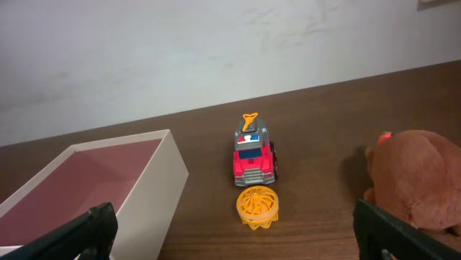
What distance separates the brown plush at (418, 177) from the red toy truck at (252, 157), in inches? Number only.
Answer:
7
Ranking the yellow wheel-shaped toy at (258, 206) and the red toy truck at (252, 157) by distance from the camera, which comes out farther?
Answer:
red toy truck
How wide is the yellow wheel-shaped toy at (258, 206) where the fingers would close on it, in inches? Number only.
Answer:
2
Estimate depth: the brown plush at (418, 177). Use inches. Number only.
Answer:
8
